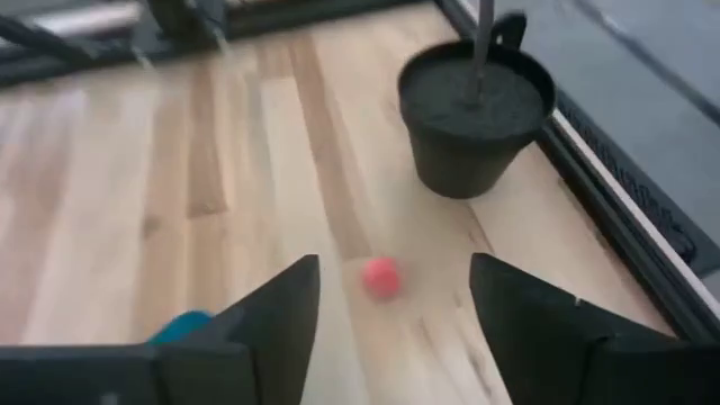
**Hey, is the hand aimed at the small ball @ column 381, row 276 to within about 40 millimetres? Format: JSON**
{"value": false}

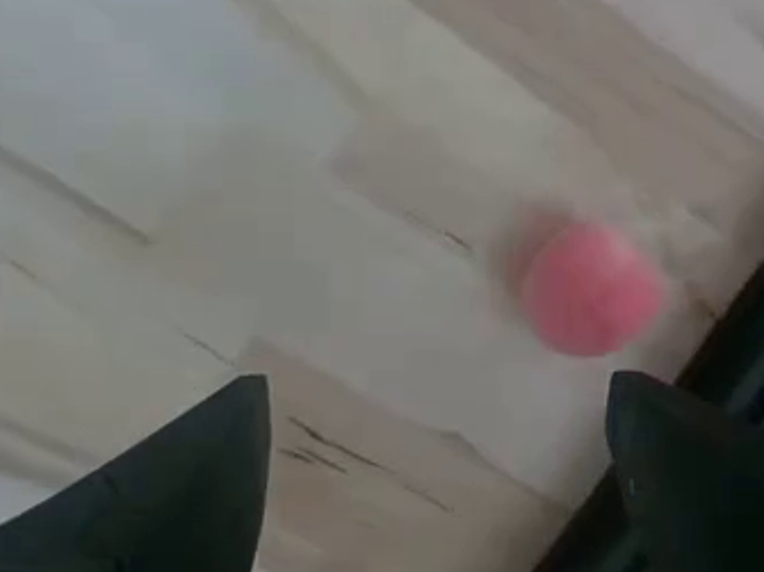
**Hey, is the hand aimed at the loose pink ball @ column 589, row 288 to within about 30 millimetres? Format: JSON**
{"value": false}

